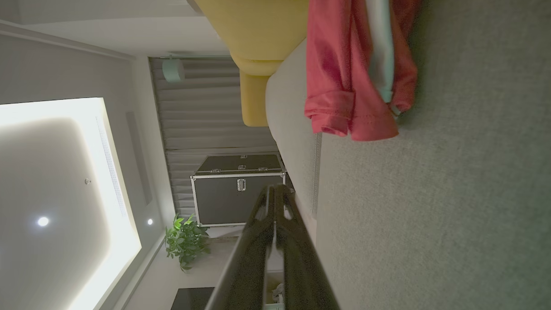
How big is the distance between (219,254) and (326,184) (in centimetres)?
362.8

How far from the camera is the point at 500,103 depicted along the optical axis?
0.339ft

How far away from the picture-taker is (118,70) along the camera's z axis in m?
3.06

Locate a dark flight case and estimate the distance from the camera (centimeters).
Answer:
[237, 188], 279.9 centimeters

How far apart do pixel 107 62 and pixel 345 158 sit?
3.60m

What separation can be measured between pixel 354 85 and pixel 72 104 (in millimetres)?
3114

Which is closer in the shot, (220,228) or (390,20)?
(390,20)

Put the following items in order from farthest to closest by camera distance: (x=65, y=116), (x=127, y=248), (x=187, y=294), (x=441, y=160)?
(x=127, y=248), (x=187, y=294), (x=65, y=116), (x=441, y=160)

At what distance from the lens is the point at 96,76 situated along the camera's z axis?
8.717 ft

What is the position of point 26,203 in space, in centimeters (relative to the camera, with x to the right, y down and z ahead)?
(-224.4, 43.0, 185.4)

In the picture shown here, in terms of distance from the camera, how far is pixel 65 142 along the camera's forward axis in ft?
7.61

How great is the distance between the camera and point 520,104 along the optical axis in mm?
95

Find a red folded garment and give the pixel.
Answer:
[346, 84]

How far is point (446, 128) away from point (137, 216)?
4025 mm

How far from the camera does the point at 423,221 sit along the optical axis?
0.478 ft

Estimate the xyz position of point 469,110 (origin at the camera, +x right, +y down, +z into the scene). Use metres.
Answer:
(0.103, -0.024, 0.118)

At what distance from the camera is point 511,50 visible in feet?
0.32

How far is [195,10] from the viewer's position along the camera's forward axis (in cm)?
160.2

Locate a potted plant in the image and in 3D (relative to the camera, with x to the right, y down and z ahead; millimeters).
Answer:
(185,240), at (-1336, 1260, 3174)
